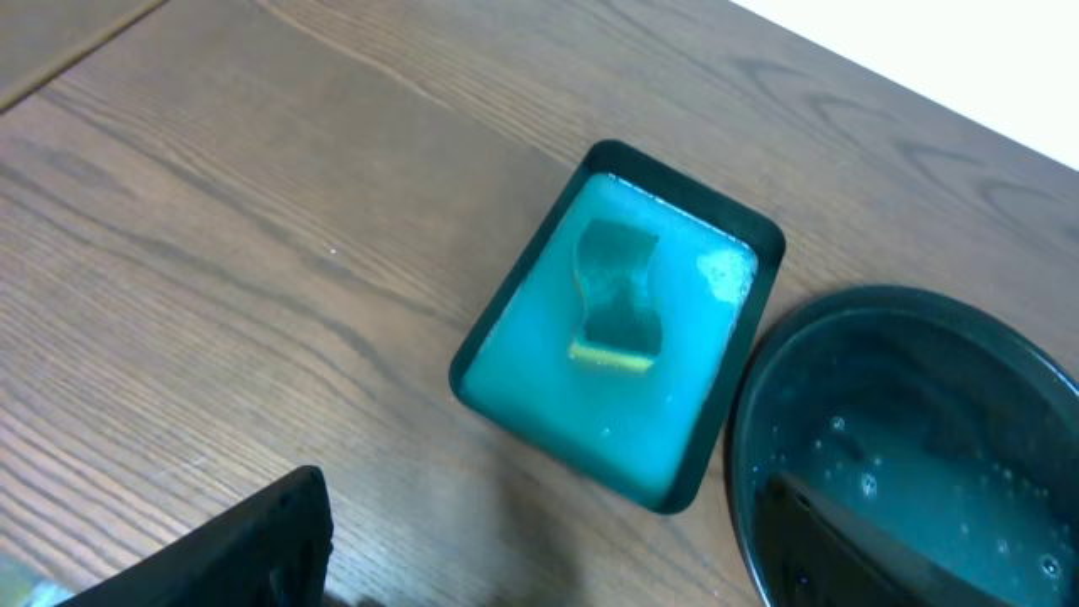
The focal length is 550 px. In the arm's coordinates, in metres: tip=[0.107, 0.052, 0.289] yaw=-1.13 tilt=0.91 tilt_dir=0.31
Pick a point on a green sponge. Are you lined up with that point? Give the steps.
Green sponge: pixel (619, 334)
Where the gripper would land if lowered straight down: (467, 546)
Error right in the picture: about 0.103 m
Error up in the picture: about 0.148 m
Picture right, in the arm's axes = (cos(yaw), sin(yaw)) = (cos(-1.13), sin(-1.13)) = (0.427, -0.904)
Picture up, in the arm's axes = (-sin(yaw), cos(yaw)) = (0.904, 0.427)
Move = error right * picture right + error up * picture up = 0.103 * (0.427, -0.904) + 0.148 * (0.904, 0.427) = (0.178, -0.030) m
Goal = tip + move = (0.107, 0.052) + (0.178, -0.030) = (0.285, 0.022) m
Length of the move = sqrt(0.178^2 + (-0.030)^2) = 0.181 m
Lined up (within 0.02 m)? 0.181 >= 0.02, so no
